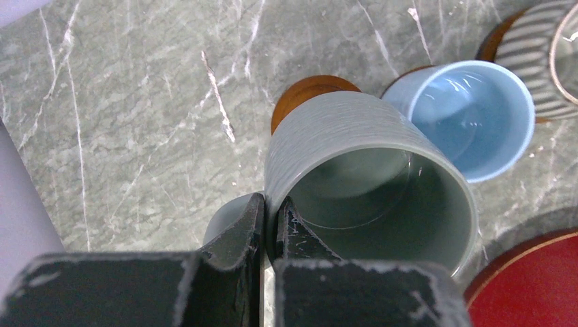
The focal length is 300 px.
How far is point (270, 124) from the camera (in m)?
0.330
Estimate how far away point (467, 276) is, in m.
0.333
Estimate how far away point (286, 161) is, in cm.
12.6
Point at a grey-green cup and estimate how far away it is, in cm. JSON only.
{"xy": [378, 191], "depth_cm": 18.2}
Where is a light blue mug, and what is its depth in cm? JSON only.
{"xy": [464, 99], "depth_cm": 28.1}
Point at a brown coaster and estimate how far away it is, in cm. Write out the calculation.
Pixel: (315, 85)
Edge pixels: (273, 113), (343, 79)
Apparent size = sqrt((343 - 273)^2 + (113 - 79)^2) = 78 px
Actual size ≈ 8.1 cm
Distance = focal length * actual size / apparent size = 300 * 8.1 / 78 = 31.2 cm
